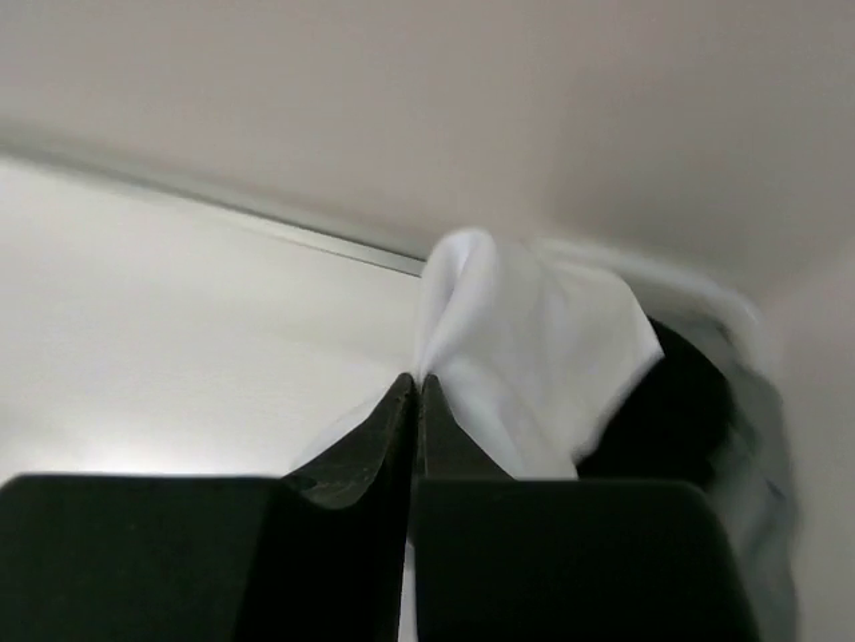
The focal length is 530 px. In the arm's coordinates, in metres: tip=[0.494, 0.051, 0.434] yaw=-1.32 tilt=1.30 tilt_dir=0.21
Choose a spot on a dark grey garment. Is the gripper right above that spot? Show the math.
Dark grey garment: at (752, 491)
Where the gripper would land: (386, 507)
Error right in the picture ≈ 0.313 m
Error up in the picture ≈ 0.005 m
Picture right, in the arm's axes = (cos(yaw), sin(yaw)) = (cos(-1.32), sin(-1.32)) = (0.248, -0.969)
Picture up, in the arm's axes = (-sin(yaw), cos(yaw)) = (0.969, 0.248)
Move = error right × picture right + error up × picture up = 0.313 × (0.248, -0.969) + 0.005 × (0.969, 0.248) = (0.082, -0.302) m
Target = tip + move = (0.494, 0.051) + (0.082, -0.302) = (0.576, -0.251) m
Distance to move = √(0.082² + (-0.302)²) = 0.313 m
Lined up (within 0.02 m)? 0.313 ≥ 0.02, so no
